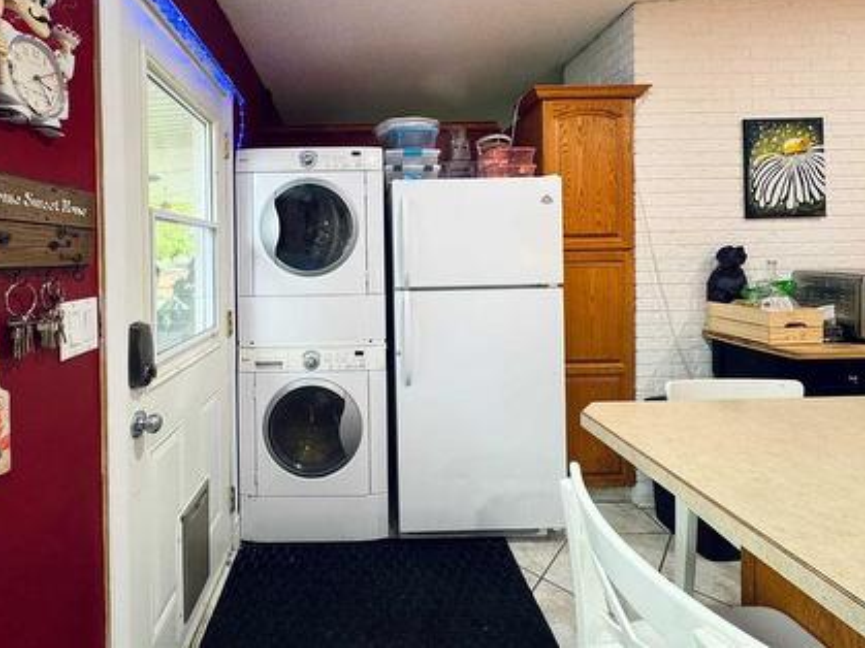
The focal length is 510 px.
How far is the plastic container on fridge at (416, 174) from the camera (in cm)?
268.8
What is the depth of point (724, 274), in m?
2.590
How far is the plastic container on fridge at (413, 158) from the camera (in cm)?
269.9
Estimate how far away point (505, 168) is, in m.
2.615
